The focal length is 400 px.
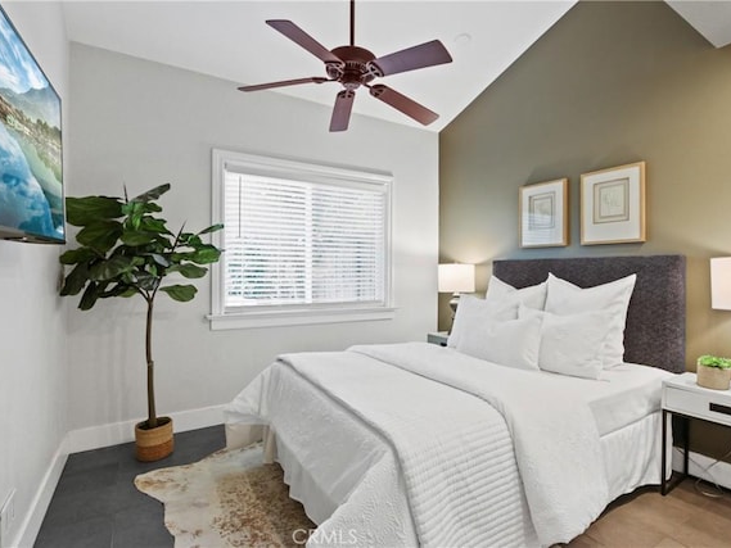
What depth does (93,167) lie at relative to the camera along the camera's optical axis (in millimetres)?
2930

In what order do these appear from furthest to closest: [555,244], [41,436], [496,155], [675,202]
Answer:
[496,155] > [555,244] > [675,202] > [41,436]

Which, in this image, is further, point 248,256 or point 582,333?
point 248,256

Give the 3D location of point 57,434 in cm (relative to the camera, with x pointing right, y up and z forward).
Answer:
(-193, -100, 253)

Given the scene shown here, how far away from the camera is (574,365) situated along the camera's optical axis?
7.75 ft

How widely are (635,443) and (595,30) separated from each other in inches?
120

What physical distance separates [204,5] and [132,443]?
3195mm

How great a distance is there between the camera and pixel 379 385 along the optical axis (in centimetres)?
204

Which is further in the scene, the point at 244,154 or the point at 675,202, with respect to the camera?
the point at 244,154

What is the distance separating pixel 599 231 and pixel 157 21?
360 cm

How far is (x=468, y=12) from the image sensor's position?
308cm

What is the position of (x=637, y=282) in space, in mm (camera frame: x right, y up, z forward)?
(1890, -62, 2721)

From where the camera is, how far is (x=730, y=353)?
2393mm

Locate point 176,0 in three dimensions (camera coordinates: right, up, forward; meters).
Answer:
(-1.27, 1.84, 2.70)

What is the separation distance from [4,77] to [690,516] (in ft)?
11.7

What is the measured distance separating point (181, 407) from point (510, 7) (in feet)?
13.6

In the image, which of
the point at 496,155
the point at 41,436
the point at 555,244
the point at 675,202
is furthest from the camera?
the point at 496,155

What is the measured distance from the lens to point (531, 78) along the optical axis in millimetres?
3638

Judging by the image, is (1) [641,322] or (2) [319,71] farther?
(2) [319,71]

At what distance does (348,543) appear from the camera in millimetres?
1292

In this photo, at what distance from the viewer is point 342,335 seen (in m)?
4.05

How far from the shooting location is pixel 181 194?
10.7 feet

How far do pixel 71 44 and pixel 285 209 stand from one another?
1901mm
